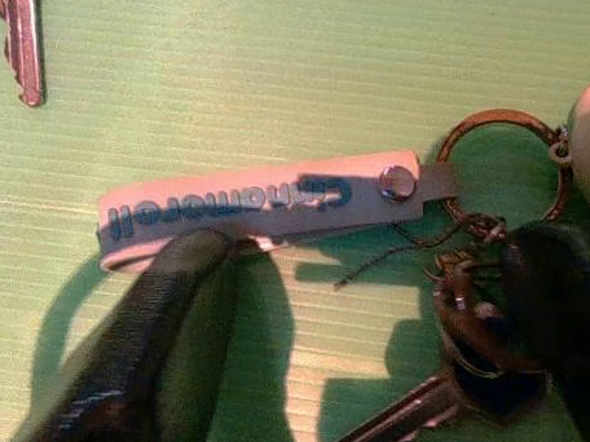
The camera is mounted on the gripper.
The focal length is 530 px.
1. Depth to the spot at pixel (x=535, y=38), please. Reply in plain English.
The spot at pixel (x=535, y=38) sits about 118 mm away.
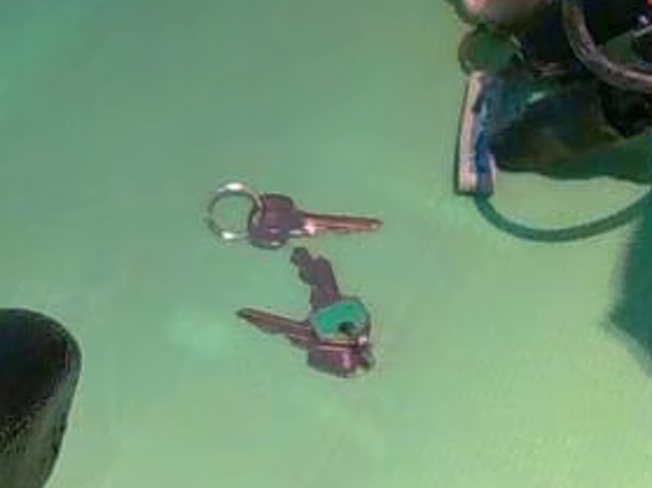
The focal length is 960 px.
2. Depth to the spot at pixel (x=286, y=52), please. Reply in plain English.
The spot at pixel (x=286, y=52) sits about 420 mm away.
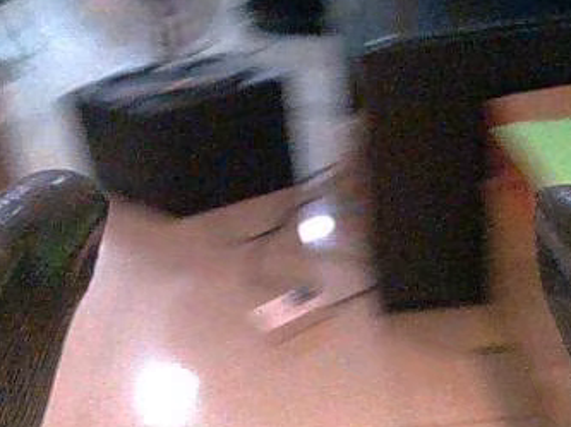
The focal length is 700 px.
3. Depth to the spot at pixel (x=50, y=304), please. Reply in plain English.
The spot at pixel (x=50, y=304) sits about 82 mm away.
